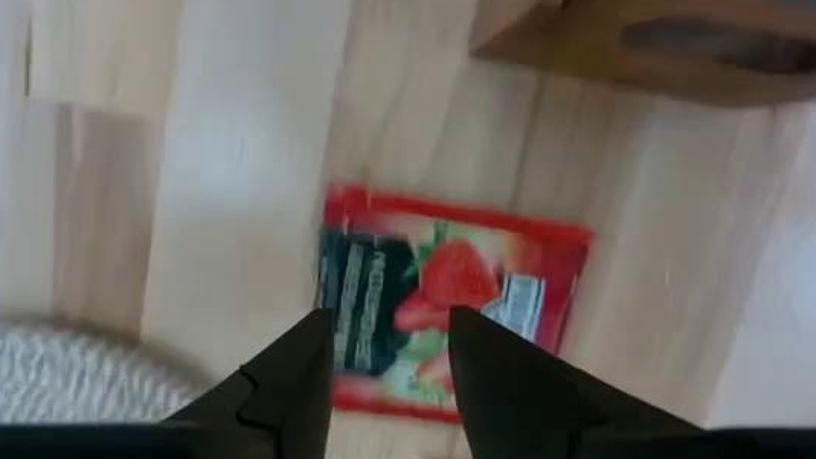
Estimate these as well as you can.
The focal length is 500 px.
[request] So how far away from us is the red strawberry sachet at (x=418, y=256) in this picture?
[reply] Roughly 5 inches.
